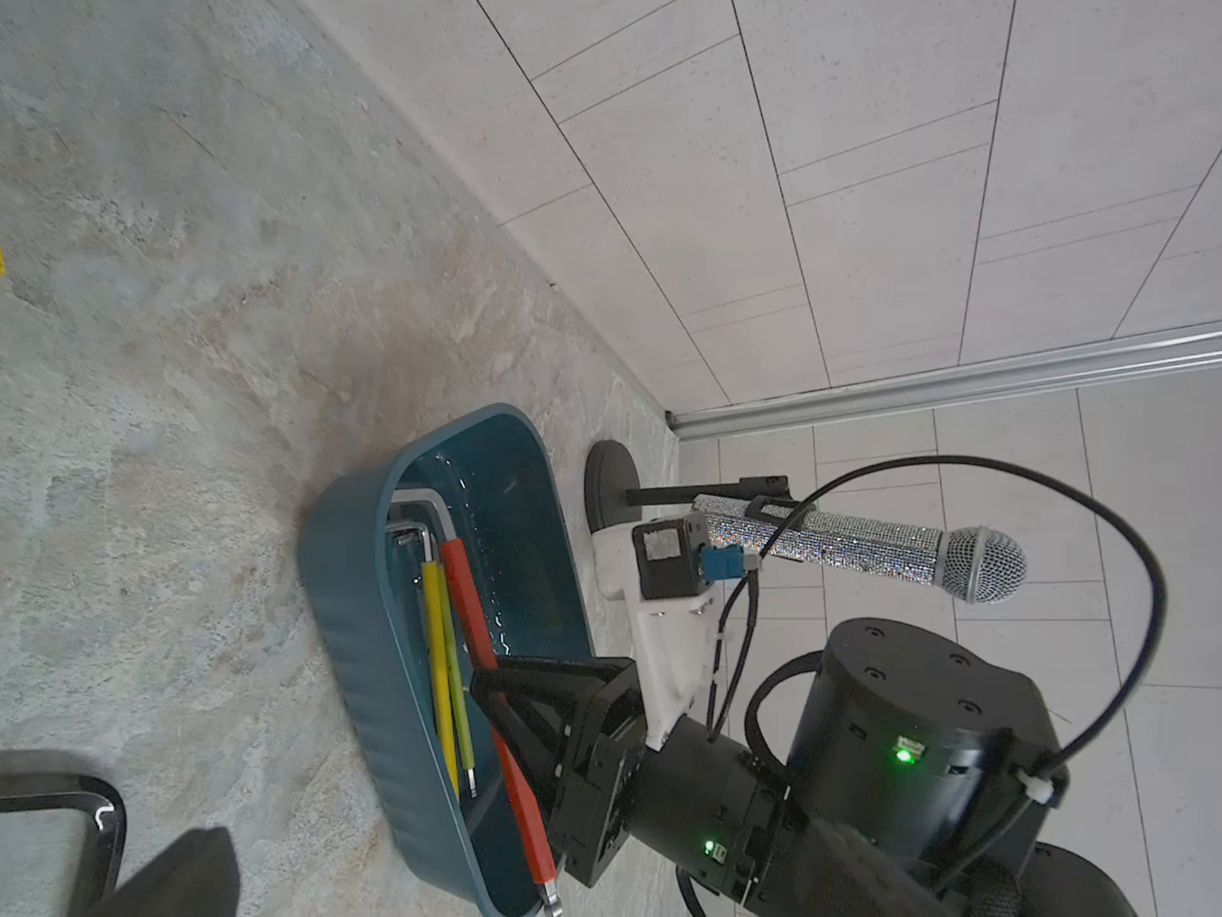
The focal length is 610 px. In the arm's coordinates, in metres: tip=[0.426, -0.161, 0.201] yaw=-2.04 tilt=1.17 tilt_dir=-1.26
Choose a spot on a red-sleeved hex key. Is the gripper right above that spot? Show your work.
Red-sleeved hex key: pixel (476, 618)
Spot straight below the gripper: (3, 755)
Gap right in the picture ≈ 0.209 m
Gap up in the picture ≈ 0.049 m
Picture right, in the arm's axes = (cos(yaw), sin(yaw)) = (cos(-2.04), sin(-2.04)) = (-0.452, -0.892)
Picture up, in the arm's axes = (-sin(yaw), cos(yaw)) = (0.892, -0.452)
Move = gap right × picture right + gap up × picture up = 0.209 × (-0.452, -0.892) + 0.049 × (0.892, -0.452) = (-0.051, -0.209) m
New position = tip + move = (0.426, -0.161) + (-0.051, -0.209) = (0.375, -0.370) m
Distance to move = √((-0.051)² + (-0.209)²) = 0.215 m
Lined up (within 0.02 m)? 0.215 ≥ 0.02, so no
